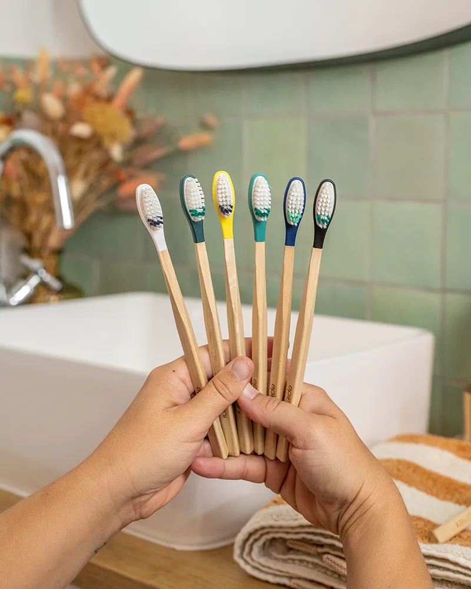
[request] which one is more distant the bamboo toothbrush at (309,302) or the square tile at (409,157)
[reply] Looks like the square tile.
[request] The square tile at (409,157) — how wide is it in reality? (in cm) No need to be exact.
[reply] Probably around 9 cm.
